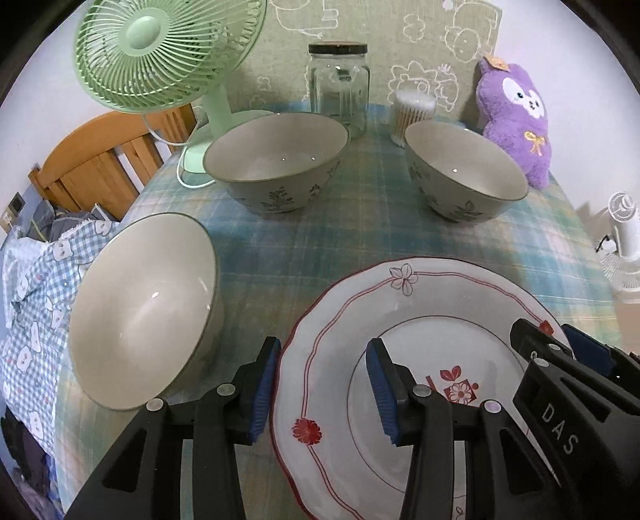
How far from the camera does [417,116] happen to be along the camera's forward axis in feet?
0.80

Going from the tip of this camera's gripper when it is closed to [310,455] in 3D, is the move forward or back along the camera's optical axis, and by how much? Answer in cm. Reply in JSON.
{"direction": "back", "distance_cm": 4.9}

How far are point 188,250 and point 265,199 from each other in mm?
69

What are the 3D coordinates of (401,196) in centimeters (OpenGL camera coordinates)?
(8.2, 8.6, -23.6)

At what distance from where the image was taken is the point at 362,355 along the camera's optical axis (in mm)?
133

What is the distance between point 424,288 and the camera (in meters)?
0.15

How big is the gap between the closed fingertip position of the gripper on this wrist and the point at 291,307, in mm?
55

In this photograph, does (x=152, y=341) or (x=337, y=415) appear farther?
(x=152, y=341)

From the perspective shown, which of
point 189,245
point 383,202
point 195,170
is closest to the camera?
point 189,245

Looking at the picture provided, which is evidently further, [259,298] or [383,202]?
[383,202]

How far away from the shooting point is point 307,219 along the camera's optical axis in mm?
223

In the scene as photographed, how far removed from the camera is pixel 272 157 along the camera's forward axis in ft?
0.73

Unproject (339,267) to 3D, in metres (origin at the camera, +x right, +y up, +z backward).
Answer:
(0.013, 0.010, -0.195)

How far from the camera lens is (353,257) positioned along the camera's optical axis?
0.20m

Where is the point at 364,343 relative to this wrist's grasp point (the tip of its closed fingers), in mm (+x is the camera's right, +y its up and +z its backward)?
(24, -2, -5)

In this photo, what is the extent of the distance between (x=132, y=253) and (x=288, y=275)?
0.403 ft

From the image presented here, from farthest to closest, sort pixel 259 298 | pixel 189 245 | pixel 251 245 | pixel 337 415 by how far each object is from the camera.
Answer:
pixel 251 245 > pixel 259 298 > pixel 189 245 > pixel 337 415

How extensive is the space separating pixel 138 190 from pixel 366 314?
762 mm

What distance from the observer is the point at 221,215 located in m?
0.23

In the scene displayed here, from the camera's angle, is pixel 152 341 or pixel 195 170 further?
pixel 195 170

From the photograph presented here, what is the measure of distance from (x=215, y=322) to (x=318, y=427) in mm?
68

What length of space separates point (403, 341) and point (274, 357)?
79mm

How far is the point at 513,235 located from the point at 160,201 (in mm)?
426

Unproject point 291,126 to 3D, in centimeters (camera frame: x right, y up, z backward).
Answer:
(-3.1, 15.4, -21.2)

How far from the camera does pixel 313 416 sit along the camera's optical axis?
94 millimetres

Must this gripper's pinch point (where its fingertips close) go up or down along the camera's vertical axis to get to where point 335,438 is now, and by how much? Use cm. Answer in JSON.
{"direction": "down", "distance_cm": 3.7}

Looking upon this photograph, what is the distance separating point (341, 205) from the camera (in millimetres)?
230
